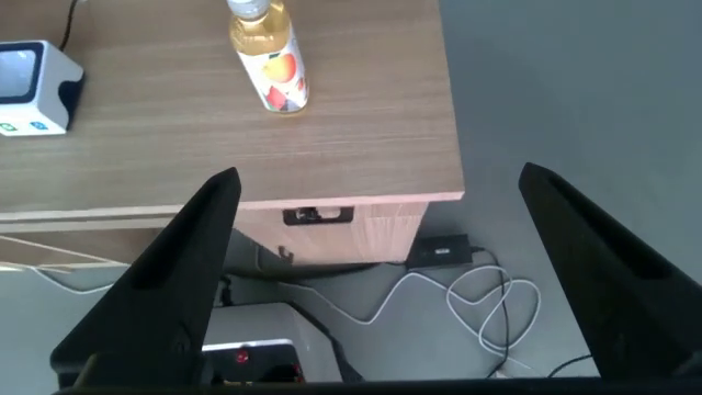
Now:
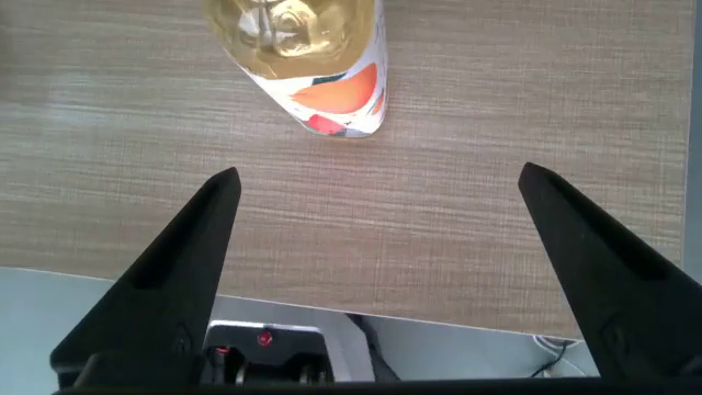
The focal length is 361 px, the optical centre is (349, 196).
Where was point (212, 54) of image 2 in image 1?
[205, 84]
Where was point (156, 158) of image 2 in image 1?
[172, 139]
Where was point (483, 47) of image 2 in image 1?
[349, 69]
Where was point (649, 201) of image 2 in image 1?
[438, 128]
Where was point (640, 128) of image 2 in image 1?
[428, 97]
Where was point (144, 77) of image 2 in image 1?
[165, 99]
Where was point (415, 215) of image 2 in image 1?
[322, 149]
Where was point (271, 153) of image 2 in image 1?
[241, 128]
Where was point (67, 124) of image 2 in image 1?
[116, 128]
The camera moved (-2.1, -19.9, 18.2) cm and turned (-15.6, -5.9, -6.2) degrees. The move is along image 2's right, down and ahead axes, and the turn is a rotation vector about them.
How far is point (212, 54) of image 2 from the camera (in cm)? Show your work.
In image 1: (205, 84)
Lens distortion: small
Without the rotation = (205, 84) rotated by (15.6, 5.9, 6.2) degrees = (250, -46)
Parallax in y = -46 − 54 = -100 px
Pixels from centre = -46 − 196 = -242 px
Depth = (focal length × move down − pixels from centre × move ahead) / parallax = (361 × (-19.9) − (-242) × 18.2) / (-100) = (-7183.9 − (-4404.4)) / (-100) = -2779.5 / (-100) = 27.8 cm
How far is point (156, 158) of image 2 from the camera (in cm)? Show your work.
In image 1: (172, 139)
Lens distortion: small
Without the rotation = (172, 139) rotated by (15.6, 5.9, 6.2) degrees = (215, 18)
Parallax in y = 18 − 158 = -140 px
Pixels from centre = 18 − 196 = -178 px
Depth = (focal length × move down − pixels from centre × move ahead) / parallax = (361 × (-19.9) − (-178) × 18.2) / (-140) = (-7183.9 − (-3239.6)) / (-140) = -3944.3 / (-140) = 28.2 cm
